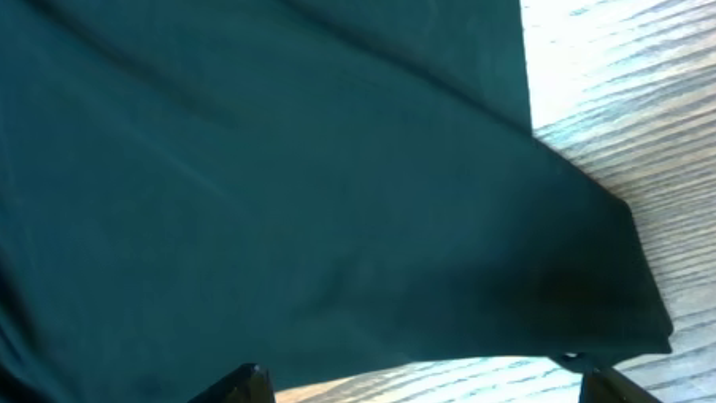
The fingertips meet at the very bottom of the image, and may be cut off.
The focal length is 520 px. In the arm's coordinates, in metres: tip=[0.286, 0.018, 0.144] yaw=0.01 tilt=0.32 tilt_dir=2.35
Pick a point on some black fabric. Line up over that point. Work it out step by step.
Black fabric: at (243, 181)
Spot straight below the gripper: (499, 217)
Gap right in the picture ≈ -0.131 m
Gap up in the picture ≈ 0.011 m
Picture right, in the arm's axes = (cos(yaw), sin(yaw)) = (cos(0.01), sin(0.01)) = (1.000, 0.010)
Picture up, in the arm's axes = (-sin(yaw), cos(yaw)) = (-0.010, 1.000)
Move = gap right * picture right + gap up * picture up = -0.131 * (1.000, 0.010) + 0.011 * (-0.010, 1.000) = (-0.131, 0.010) m
Target = tip + move = (0.286, 0.018) + (-0.131, 0.010) = (0.155, 0.028) m
Distance to move = sqrt((-0.131)^2 + 0.010^2) = 0.131 m
Lined up to begin with (within 0.02 m)? 0.131 >= 0.02, so no
